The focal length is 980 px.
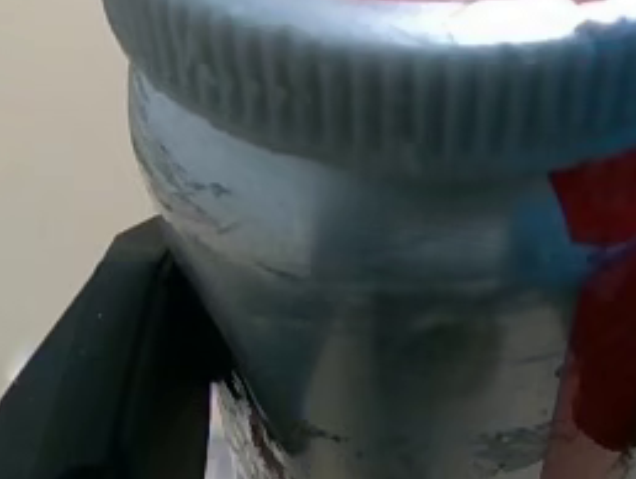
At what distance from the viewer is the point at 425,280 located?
8.1 cm

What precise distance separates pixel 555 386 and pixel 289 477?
0.04 metres

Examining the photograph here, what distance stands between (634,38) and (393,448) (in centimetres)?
5.0

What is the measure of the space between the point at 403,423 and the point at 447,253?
24 millimetres

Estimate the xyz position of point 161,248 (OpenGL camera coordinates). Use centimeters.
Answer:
(-1.8, -0.1, -11.1)

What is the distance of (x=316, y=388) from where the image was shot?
0.10 m

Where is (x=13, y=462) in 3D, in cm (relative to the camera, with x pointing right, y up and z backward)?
(-2.7, -2.0, -8.8)

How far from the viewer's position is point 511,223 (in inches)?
3.03

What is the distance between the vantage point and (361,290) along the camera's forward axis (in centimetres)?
8.2

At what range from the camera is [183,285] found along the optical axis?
0.363ft

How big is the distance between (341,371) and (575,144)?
0.108ft

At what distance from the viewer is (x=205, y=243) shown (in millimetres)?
90

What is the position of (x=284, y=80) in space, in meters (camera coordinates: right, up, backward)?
(-0.002, 0.011, -0.070)

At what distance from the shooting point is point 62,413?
91 millimetres

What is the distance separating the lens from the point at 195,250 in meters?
0.09

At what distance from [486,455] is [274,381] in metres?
0.02

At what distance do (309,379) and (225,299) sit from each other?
0.037 ft

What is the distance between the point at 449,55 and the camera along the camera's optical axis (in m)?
0.07
